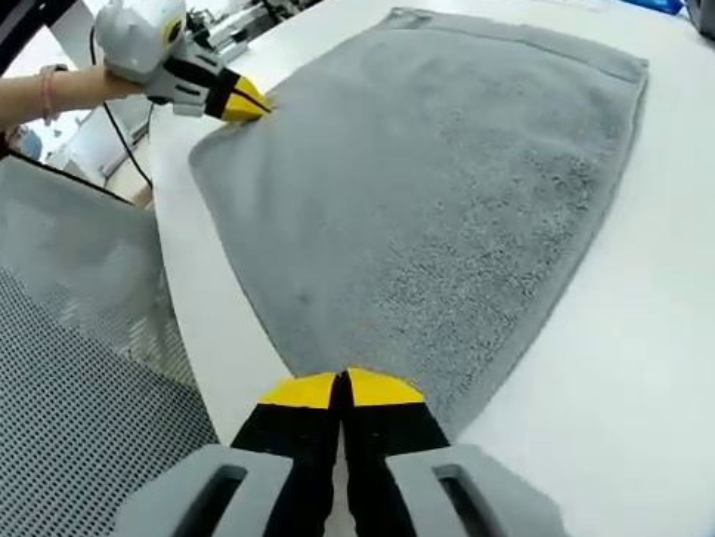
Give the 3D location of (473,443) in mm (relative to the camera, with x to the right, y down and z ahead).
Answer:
(44, 66, 99)

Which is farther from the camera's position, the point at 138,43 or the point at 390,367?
the point at 138,43

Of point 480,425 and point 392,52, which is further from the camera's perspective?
point 392,52

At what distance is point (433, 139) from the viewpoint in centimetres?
18.3

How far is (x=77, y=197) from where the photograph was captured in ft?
0.65

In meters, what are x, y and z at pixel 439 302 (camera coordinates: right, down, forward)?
(0.036, 0.015, 0.132)

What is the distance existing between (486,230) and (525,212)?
0.02 meters

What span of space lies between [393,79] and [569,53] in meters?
0.17

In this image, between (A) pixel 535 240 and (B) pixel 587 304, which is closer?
(B) pixel 587 304

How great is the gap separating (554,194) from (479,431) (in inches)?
4.58

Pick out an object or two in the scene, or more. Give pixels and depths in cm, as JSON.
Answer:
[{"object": "towel", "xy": [436, 169], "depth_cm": 17.0}]

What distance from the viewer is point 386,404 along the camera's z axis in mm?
86

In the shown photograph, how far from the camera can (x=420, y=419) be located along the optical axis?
0.248 ft

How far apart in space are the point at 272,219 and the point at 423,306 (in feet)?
0.38

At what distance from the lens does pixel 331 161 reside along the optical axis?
20.6 centimetres

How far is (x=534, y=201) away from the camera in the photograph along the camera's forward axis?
0.449 feet

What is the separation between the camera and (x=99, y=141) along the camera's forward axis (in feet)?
9.66

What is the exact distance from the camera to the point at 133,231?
242mm
